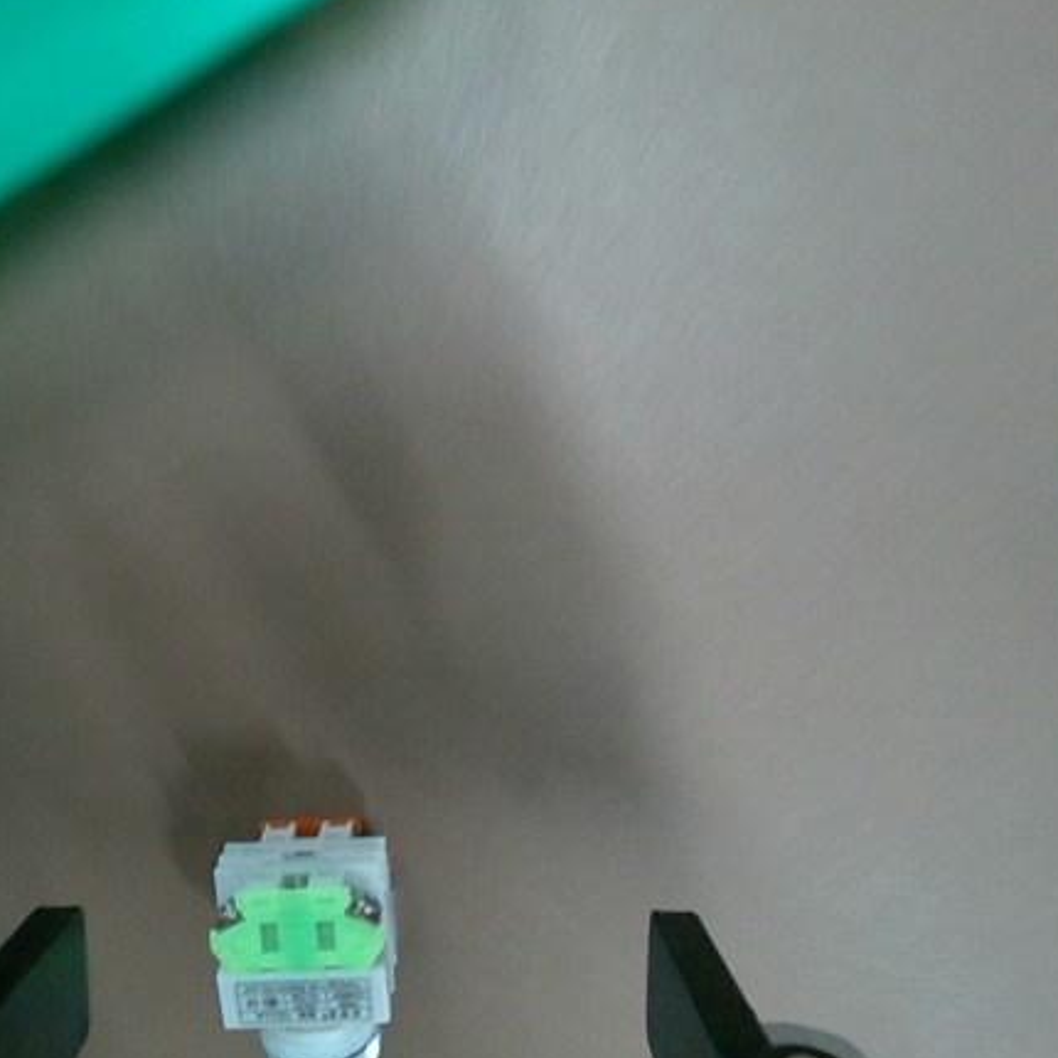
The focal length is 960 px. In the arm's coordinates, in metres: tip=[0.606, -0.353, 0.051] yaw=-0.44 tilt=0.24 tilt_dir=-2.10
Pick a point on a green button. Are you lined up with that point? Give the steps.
Green button: pixel (296, 953)
Going straight down, the gripper lands at: (390, 754)
Error right in the image ~ -0.019 m
Error up in the image ~ -0.025 m
Image right, in the arm's axes = (cos(yaw), sin(yaw)) = (cos(-0.44), sin(-0.44)) = (0.905, -0.426)
Image up, in the arm's axes = (-sin(yaw), cos(yaw)) = (0.426, 0.905)
Move = error right * image right + error up * image up = -0.019 * (0.905, -0.426) + (-0.025) * (0.426, 0.905) = (-0.028, -0.015) m
Target = tip + move = (0.606, -0.353) + (-0.028, -0.015) = (0.578, -0.368) m
Length of the move = sqrt((-0.028)**2 + (-0.015)**2) = 0.032 m
Lined up (within 0.02 m)? 0.032 >= 0.02, so no
